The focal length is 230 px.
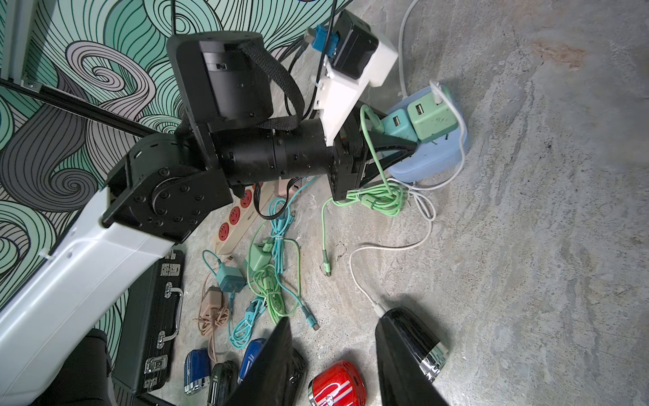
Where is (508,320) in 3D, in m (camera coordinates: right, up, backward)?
(0.173, -0.109, -0.221)

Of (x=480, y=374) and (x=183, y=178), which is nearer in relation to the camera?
(x=183, y=178)

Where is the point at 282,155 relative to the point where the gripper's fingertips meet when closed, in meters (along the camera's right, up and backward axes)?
(-0.048, 0.093, -0.135)

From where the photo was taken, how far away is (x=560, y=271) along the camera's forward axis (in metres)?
0.208

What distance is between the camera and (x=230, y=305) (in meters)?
0.461

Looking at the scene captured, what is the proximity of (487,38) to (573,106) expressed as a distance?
0.427 feet

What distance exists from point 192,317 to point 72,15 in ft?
2.191

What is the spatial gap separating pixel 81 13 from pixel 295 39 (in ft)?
1.478

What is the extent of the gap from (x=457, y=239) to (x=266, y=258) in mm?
311

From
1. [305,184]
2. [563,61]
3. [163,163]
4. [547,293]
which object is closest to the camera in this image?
[163,163]

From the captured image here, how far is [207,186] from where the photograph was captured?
202 millimetres

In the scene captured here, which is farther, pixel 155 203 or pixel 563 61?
pixel 563 61

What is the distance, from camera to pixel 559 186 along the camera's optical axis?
0.727 feet

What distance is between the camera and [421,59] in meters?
0.341

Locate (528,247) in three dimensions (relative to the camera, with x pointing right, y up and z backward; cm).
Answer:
(19.5, -4.4, -22.4)

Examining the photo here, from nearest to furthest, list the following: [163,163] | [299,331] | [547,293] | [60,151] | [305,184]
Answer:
[163,163] < [547,293] < [299,331] < [305,184] < [60,151]

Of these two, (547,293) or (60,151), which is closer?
(547,293)

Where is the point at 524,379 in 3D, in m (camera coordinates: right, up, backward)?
(0.176, -0.151, -0.205)

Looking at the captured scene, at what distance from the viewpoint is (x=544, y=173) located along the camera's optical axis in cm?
23.0

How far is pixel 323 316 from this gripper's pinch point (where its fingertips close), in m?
0.262

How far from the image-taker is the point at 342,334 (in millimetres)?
311

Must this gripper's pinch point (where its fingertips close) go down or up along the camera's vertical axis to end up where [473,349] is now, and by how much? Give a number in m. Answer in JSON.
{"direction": "down", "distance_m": 0.090}

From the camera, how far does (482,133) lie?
27.0cm

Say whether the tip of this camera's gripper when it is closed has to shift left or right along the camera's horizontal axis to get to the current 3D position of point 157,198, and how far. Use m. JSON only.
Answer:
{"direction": "left", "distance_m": 0.141}

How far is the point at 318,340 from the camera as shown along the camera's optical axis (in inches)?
12.99

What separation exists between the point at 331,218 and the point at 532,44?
0.319 m

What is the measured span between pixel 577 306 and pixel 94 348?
0.496 m
